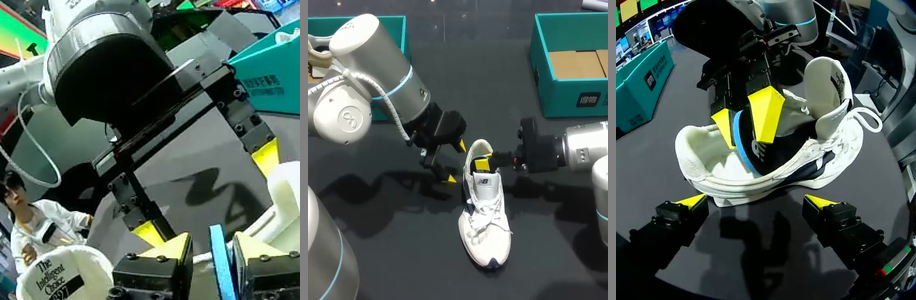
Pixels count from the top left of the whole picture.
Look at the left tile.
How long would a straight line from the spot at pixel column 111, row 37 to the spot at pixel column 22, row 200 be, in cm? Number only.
136.9
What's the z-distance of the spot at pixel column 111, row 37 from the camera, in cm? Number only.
10.9
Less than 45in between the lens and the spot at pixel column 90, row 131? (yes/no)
no
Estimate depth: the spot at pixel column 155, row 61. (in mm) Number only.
140
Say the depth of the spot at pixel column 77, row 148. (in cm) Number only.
254.0
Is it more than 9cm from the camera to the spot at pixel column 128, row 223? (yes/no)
yes
